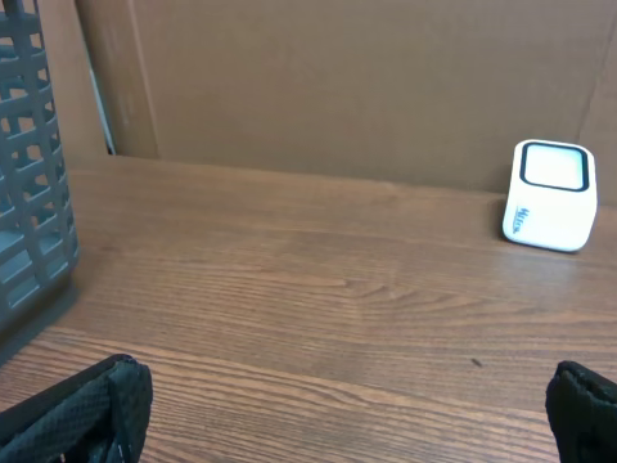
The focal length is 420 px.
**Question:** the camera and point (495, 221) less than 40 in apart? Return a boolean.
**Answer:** true

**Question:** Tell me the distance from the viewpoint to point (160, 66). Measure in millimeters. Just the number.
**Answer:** 678

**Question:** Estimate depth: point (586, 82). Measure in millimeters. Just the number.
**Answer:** 488

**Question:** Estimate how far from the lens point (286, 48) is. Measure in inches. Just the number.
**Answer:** 23.4

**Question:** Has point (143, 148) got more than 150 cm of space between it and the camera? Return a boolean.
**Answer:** false

